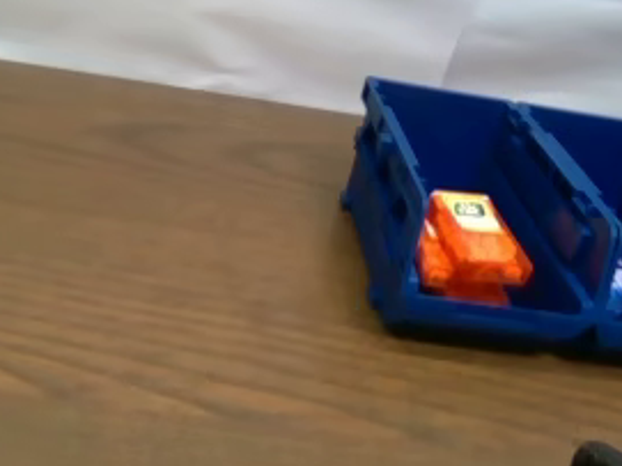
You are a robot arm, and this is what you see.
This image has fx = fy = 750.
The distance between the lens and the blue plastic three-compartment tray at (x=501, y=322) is 15.5in.
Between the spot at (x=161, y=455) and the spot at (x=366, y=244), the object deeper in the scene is the spot at (x=366, y=244).
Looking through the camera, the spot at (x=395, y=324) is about 16.2in away.
